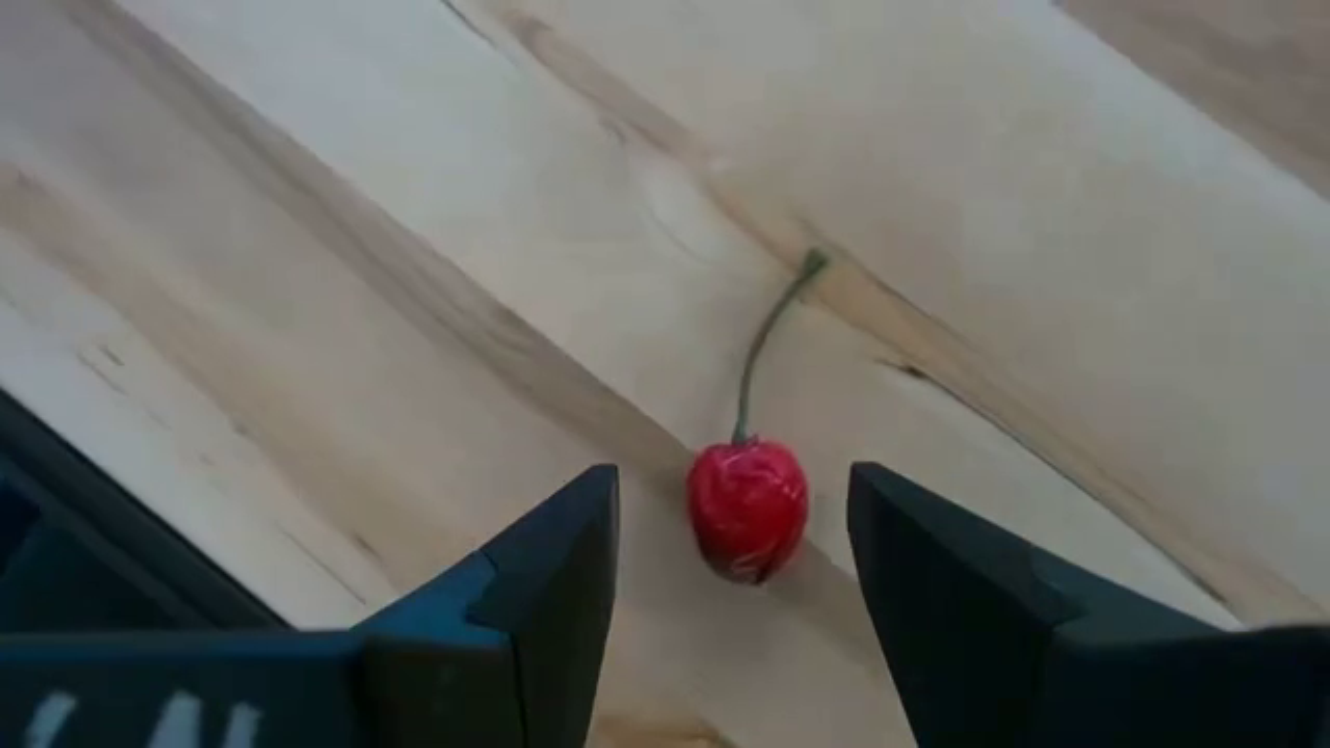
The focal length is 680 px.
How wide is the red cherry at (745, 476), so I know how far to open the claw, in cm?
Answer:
2.0 centimeters
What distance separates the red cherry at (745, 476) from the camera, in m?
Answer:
0.112 meters
